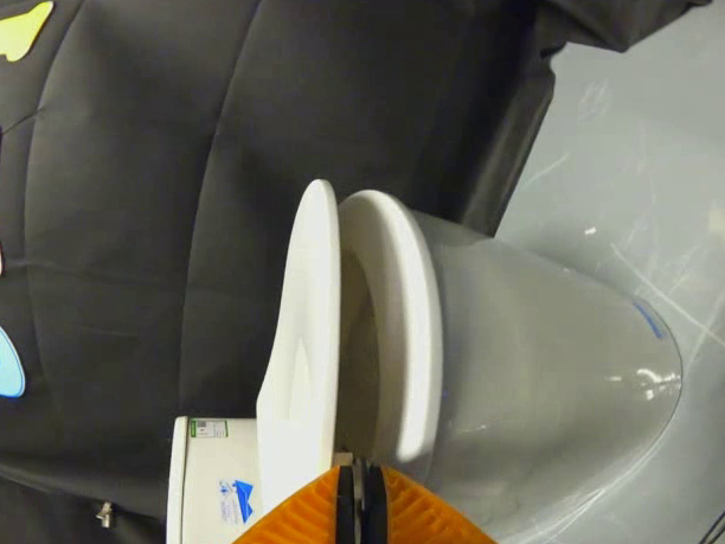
farther item, the surface at (203,369) vs the surface at (287,113): the surface at (203,369)
the surface at (401,102) camera distance: 64.3 centimetres
how much farther the surface at (505,212) is than the surface at (563,194): 15.0 centimetres
line length the surface at (78,247) to the surface at (260,88): 47.5 centimetres
depth reading for the surface at (260,88): 57.6 centimetres
